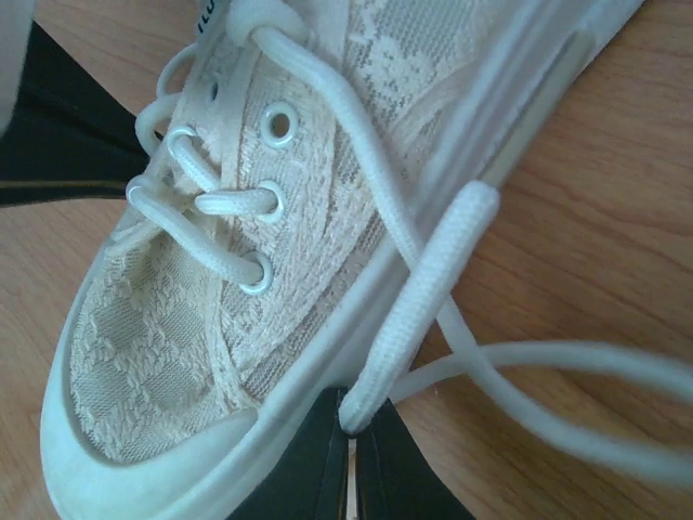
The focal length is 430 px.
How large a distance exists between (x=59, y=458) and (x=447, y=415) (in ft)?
0.36

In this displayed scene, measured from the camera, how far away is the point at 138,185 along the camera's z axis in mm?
109

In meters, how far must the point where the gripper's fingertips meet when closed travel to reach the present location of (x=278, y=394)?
0.02

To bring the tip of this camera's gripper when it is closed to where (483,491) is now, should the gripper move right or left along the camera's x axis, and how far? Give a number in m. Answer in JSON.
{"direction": "right", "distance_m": 0.034}

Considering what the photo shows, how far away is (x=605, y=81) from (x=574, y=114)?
1.1cm

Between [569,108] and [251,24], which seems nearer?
[251,24]

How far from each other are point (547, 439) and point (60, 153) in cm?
14.5

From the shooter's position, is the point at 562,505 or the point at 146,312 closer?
the point at 562,505

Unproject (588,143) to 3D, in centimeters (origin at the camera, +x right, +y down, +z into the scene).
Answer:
(6.5, -3.1, 11.2)

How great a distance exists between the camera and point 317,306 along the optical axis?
99 mm

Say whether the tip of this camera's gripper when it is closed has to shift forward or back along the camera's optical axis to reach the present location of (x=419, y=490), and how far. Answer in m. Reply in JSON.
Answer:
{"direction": "back", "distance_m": 0.042}

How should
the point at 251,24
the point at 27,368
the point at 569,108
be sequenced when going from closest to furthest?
the point at 251,24
the point at 569,108
the point at 27,368

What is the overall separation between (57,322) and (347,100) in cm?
19.3

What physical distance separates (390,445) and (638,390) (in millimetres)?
68

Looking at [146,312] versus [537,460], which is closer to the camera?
[537,460]

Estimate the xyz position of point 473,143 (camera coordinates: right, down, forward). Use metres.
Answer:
(0.030, -0.028, 0.101)

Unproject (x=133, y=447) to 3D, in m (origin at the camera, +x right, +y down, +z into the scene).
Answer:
(-0.057, 0.051, 0.113)

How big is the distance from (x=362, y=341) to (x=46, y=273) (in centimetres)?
20.0

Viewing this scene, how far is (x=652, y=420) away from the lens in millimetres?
95

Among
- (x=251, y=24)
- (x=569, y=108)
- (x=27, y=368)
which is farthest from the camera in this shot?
(x=27, y=368)

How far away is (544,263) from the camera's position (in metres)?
0.11

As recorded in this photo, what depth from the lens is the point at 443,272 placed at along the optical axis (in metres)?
0.08

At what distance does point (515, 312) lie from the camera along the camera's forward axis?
11.2cm

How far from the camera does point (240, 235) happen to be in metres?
0.11

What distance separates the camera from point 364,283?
0.10m

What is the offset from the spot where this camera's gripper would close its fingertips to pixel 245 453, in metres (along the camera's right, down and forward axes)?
(-0.026, 0.013, 0.006)

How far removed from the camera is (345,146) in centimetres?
9.3
